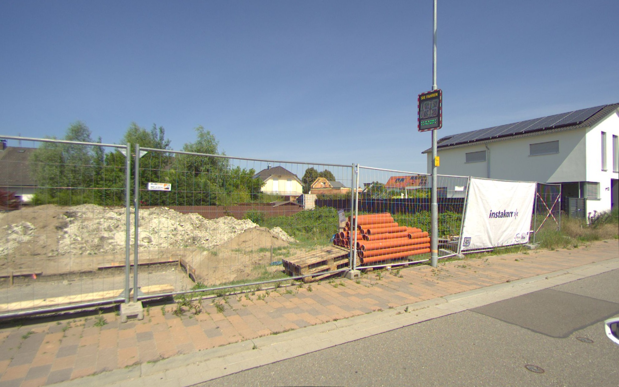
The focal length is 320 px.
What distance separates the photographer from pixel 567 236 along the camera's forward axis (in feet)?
35.3

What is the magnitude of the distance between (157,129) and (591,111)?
3578cm

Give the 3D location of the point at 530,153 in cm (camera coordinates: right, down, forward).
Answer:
(1422, -264, 2063)

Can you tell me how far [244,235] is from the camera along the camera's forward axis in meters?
20.0

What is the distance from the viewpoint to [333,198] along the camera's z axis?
35231 millimetres

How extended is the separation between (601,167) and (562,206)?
18.7ft

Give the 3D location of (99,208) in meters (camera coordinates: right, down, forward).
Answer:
(-15.12, 0.86, 22.62)

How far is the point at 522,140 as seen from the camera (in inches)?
828

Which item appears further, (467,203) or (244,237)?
(244,237)

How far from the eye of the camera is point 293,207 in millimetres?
37066

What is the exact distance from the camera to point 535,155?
20353 mm

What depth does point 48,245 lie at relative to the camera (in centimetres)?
1838

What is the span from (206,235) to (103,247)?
6122 millimetres

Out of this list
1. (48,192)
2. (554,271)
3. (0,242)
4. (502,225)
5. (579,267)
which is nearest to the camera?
(554,271)

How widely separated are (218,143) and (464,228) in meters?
32.1

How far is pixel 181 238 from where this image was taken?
2188 cm

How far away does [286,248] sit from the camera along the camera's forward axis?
17812 millimetres

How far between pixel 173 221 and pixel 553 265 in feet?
73.9

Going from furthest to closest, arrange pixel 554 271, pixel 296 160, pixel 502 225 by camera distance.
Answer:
pixel 502 225
pixel 554 271
pixel 296 160

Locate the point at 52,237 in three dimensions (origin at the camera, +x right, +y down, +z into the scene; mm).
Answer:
(-15428, 2398, 18901)

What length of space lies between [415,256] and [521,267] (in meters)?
2.18

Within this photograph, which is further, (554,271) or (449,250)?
(449,250)

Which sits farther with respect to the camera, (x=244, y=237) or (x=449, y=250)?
(x=244, y=237)
